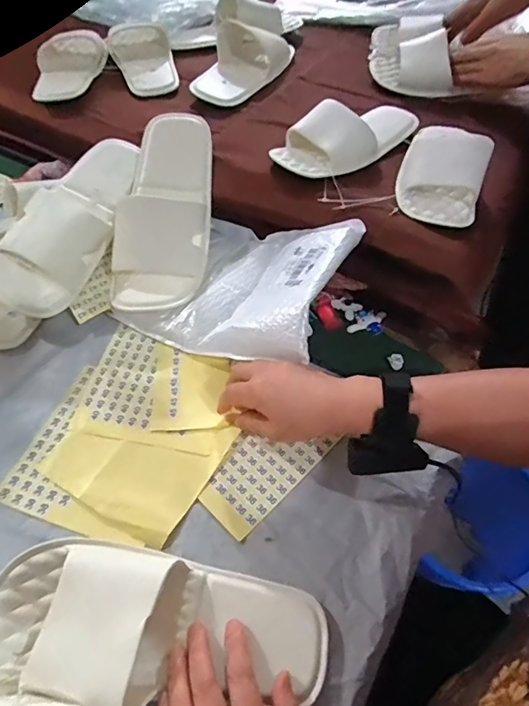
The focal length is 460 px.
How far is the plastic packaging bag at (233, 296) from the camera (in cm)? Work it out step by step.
Edge pixels: (112, 315), (364, 225)
True span across the view ≈ 32.1 cm
Span in pixels = √((364 - 112)² + (315 - 225)²) = 268 px
Distance from the camera = focal length × true span / span in pixels = 460 × 32.1 / 268 = 55.1 cm
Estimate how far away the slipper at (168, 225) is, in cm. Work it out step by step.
Edge pixels: (170, 113), (155, 311)
True span across the view ≈ 24.9 cm
Span in pixels = √((170 - 155)² + (311 - 113)²) = 199 px
Distance from the camera = focal length × true span / span in pixels = 460 × 24.9 / 199 = 57.6 cm
